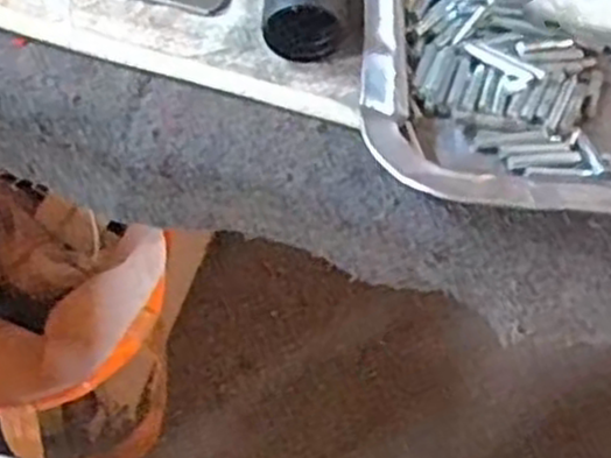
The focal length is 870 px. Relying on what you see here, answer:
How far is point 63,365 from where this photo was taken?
2.146 ft

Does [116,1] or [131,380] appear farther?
[131,380]

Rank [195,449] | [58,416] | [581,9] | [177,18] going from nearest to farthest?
[581,9] → [177,18] → [58,416] → [195,449]

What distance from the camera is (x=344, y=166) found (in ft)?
1.097

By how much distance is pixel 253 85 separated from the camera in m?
0.350

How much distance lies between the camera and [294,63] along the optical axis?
36.0 centimetres

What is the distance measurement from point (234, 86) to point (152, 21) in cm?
5.1

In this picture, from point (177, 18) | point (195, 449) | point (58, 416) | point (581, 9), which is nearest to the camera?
point (581, 9)

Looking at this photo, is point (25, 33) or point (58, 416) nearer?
point (25, 33)

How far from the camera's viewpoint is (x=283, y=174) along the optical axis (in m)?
0.332

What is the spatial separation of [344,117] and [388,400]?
637 mm

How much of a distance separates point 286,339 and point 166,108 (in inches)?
24.73

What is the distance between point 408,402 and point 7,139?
2.137 ft

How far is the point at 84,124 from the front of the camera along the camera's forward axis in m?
0.341

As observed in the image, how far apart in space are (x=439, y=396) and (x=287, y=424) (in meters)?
0.163

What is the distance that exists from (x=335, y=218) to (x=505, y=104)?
3.14 inches

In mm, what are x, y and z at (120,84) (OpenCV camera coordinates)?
(-75, -58, 348)

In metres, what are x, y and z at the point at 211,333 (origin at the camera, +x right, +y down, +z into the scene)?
(-0.100, 0.112, 0.929)

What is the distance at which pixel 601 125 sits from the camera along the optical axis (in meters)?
0.354

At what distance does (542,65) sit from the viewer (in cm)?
35.5

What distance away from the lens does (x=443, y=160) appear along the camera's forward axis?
0.336 m

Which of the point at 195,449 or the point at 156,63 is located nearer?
the point at 156,63

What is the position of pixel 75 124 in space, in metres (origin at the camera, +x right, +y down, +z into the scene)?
(-0.092, -0.042, 0.342)
